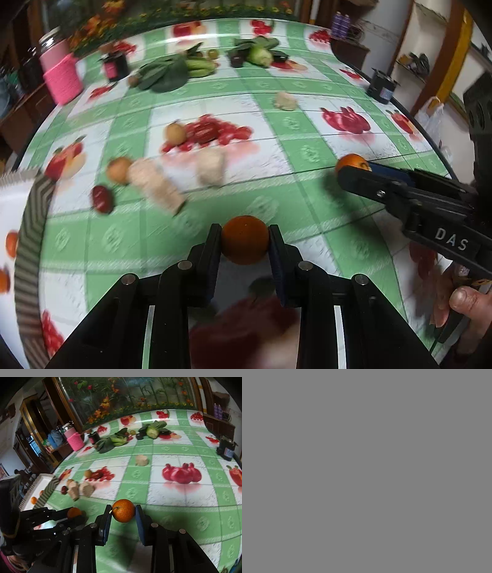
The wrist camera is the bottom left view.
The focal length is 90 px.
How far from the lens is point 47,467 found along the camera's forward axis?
3195mm

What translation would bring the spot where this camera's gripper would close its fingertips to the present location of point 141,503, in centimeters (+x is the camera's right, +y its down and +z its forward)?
(3.2, -0.5, 2.1)

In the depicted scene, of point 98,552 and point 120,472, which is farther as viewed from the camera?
point 120,472

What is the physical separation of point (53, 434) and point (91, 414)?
0.763 m

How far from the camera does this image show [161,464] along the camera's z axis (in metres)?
0.194

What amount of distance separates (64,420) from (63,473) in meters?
1.476

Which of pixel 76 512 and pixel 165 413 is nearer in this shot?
pixel 76 512

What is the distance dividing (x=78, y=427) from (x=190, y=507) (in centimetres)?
162.0

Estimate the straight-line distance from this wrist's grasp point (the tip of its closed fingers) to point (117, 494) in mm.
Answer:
55

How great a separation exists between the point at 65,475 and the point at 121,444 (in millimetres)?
255

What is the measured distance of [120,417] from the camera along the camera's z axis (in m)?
1.008

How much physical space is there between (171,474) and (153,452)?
9.7cm

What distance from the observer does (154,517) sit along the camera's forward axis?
12.7 cm

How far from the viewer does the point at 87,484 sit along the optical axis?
0.191 metres

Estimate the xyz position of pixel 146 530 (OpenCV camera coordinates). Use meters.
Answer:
(0.022, 0.041, 0.072)

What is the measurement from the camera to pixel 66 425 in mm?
377

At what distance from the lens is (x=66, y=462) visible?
0.438m

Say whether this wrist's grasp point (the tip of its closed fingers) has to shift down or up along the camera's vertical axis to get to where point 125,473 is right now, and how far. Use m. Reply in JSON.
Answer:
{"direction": "up", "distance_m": 0.061}

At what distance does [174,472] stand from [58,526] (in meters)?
0.230

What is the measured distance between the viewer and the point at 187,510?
0.369ft

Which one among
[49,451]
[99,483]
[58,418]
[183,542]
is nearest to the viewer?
[183,542]

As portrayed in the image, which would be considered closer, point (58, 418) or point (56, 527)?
point (56, 527)

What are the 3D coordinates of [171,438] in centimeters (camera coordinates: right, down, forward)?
(17.3, -16.1, 26.3)

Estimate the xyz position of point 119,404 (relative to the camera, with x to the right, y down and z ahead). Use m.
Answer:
(-0.037, -1.062, 0.894)

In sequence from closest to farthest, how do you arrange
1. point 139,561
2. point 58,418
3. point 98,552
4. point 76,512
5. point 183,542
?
point 183,542
point 139,561
point 98,552
point 76,512
point 58,418

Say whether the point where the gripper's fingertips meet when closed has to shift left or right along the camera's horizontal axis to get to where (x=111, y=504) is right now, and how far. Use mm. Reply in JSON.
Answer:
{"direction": "left", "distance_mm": 20}

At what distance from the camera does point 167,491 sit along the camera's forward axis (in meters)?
0.148
